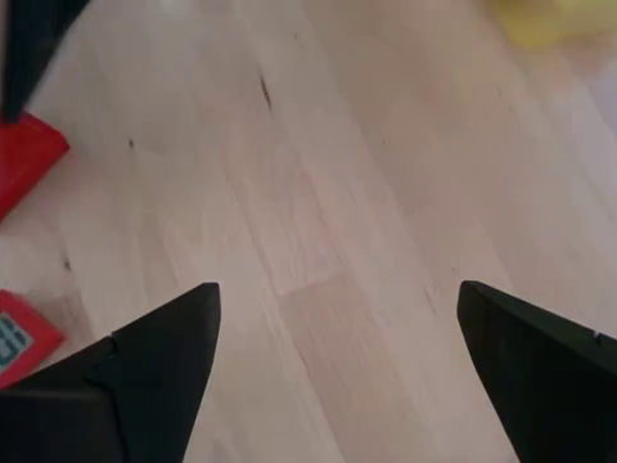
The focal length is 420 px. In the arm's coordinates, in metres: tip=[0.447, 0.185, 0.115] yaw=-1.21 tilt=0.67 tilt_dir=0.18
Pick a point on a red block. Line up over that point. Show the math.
Red block: pixel (0, 161)
Where the gripper would land: (291, 329)
Gap right in the picture ~ -0.153 m
Gap up in the picture ~ 0.079 m
Picture right, in the arm's axes = (cos(yaw), sin(yaw)) = (cos(-1.21), sin(-1.21)) = (0.353, -0.936)
Picture up, in the arm's axes = (-sin(yaw), cos(yaw)) = (0.936, 0.353)
Move = gap right * picture right + gap up * picture up = -0.153 * (0.353, -0.936) + 0.079 * (0.936, 0.353) = (0.020, 0.171) m
Goal = tip + move = (0.447, 0.185) + (0.020, 0.171) = (0.467, 0.356) m
Length of the move = sqrt(0.020**2 + 0.171**2) = 0.172 m
Lined up to begin with (within 0.02 m)? 0.172 >= 0.02, so no
